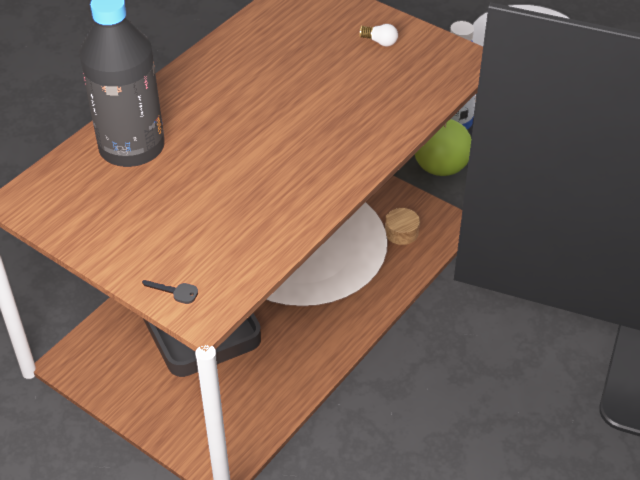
Q: Of the bottle at (121, 87) and the bulb at (380, 34), which is a longer way from the camera?
A: bulb
Q: Find the distance between the spot at pixel (11, 447) and the camera. Give it in centimeters.
A: 121
Q: The key at (177, 292) is how far from the camera? Give it in centimeters.
A: 100
Q: If you stretched a string from the bottle at (121, 87) straight to the bulb at (380, 34), how long would it be? Give it in centimeters.
A: 32
Q: How far away does the spot at pixel (305, 167) sit from the point where this was shot? Give it in centimeters.
A: 112
Q: I need the actual distance from the cylinder at (402, 226) to the key at (177, 292), not the on-screen one. Give it in centimeters.
A: 45
Q: Estimate, in the real 3D scene, the distance from the spot at pixel (361, 130) to the spot at pixel (161, 404). Give it in centimeters.
A: 37
Q: Is the spot at pixel (361, 130) or is the cylinder at (402, 226) the farther one from the camera?
A: cylinder at (402, 226)
